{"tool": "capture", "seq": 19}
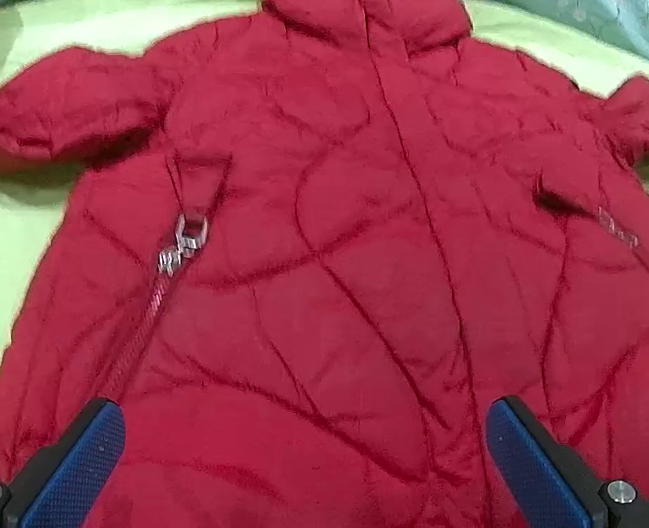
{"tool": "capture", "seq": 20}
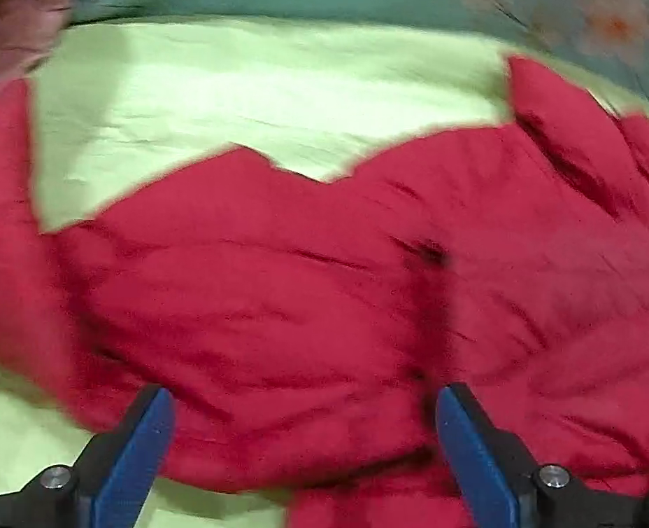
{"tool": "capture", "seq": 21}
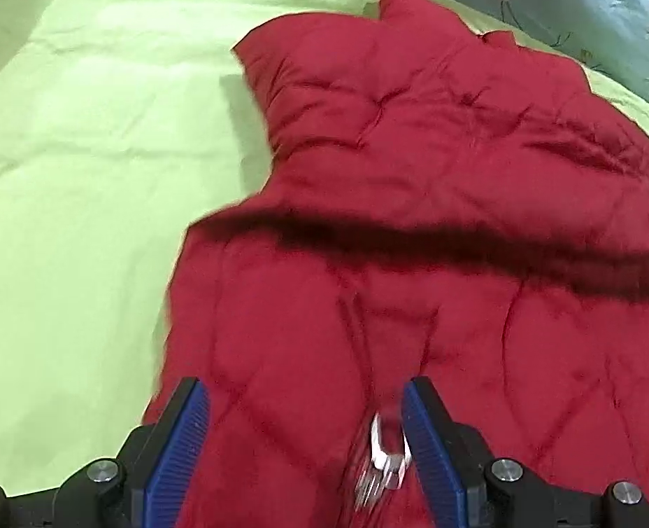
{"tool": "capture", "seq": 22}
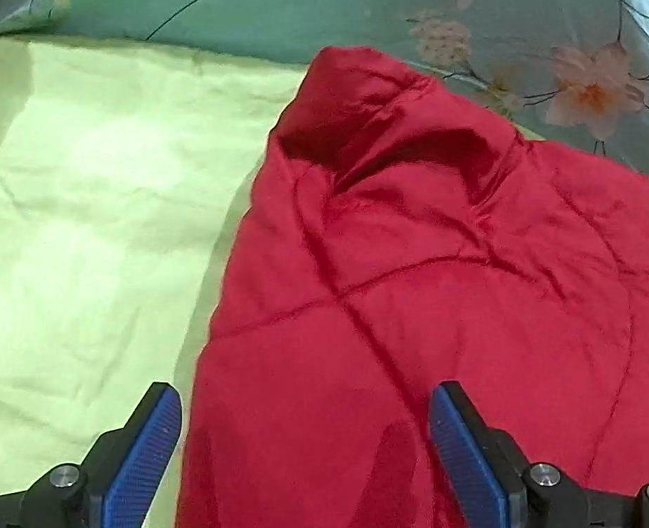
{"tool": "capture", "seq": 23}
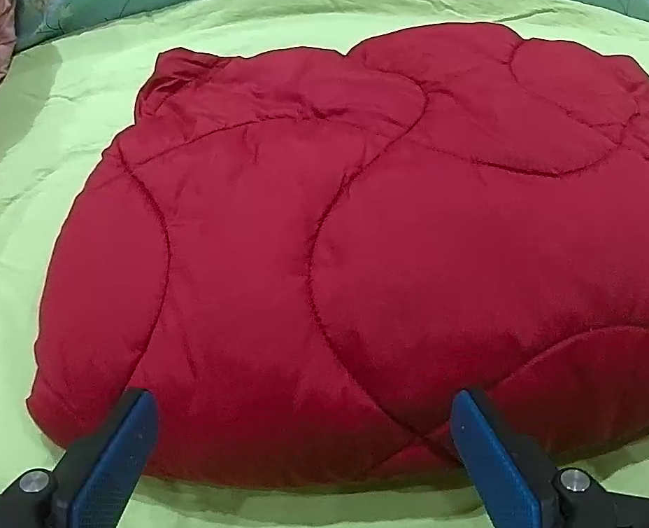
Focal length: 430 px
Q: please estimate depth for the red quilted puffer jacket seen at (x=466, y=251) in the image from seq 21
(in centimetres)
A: About 21.1 cm.
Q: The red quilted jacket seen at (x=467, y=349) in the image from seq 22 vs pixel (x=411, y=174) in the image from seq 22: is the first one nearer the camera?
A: Yes.
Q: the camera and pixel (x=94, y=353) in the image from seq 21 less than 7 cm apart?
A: No.
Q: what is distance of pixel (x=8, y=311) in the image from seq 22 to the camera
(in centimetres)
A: About 18.6 cm.
